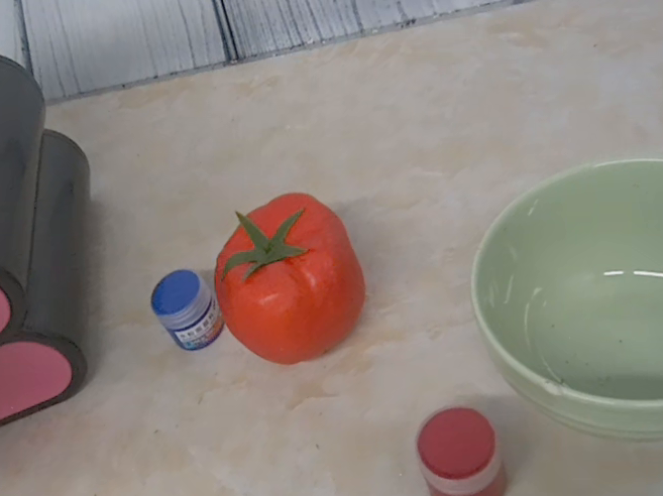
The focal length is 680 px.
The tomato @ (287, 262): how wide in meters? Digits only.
0.069

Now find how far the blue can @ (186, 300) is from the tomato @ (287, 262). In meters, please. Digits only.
0.081

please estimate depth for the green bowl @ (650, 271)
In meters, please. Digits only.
0.292

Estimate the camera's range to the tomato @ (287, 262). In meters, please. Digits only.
0.320

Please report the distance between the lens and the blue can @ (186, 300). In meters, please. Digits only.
0.379

